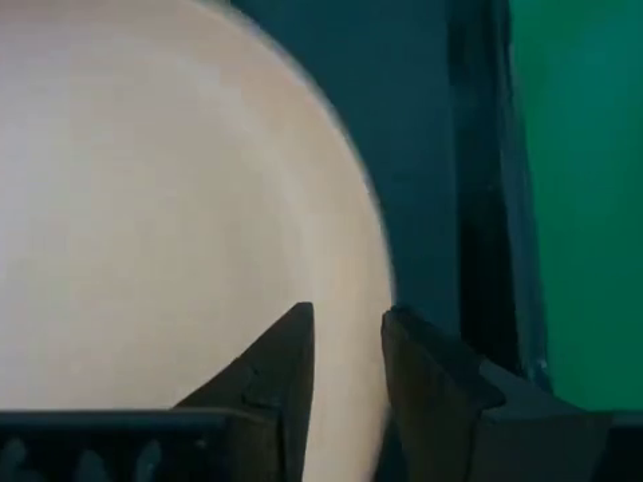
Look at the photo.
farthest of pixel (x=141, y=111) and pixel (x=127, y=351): pixel (x=141, y=111)
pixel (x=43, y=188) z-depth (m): 0.14
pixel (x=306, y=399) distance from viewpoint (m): 0.08
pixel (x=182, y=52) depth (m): 0.15
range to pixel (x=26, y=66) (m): 0.15
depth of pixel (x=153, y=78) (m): 0.15
